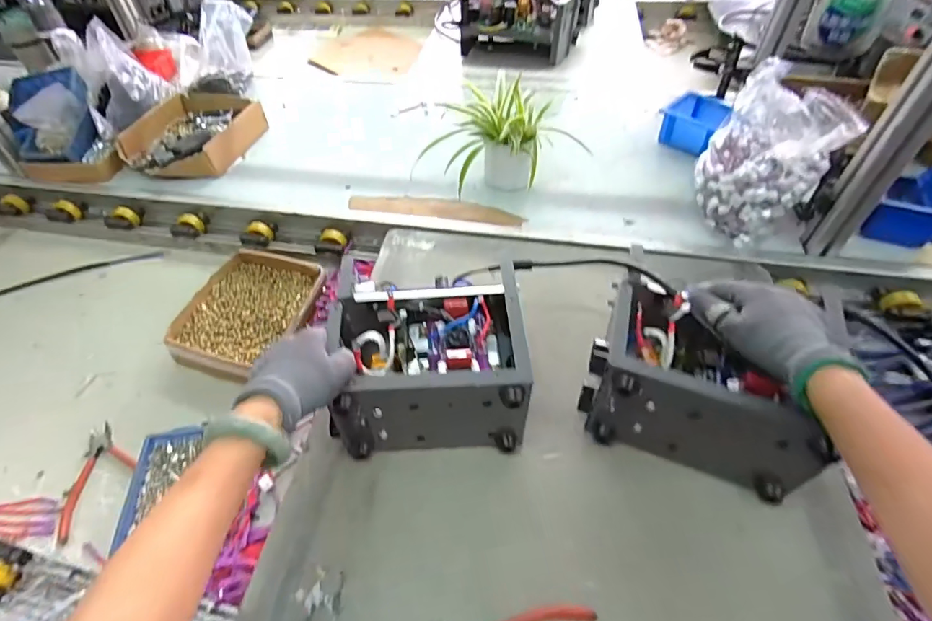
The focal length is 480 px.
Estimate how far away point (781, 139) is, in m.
0.669
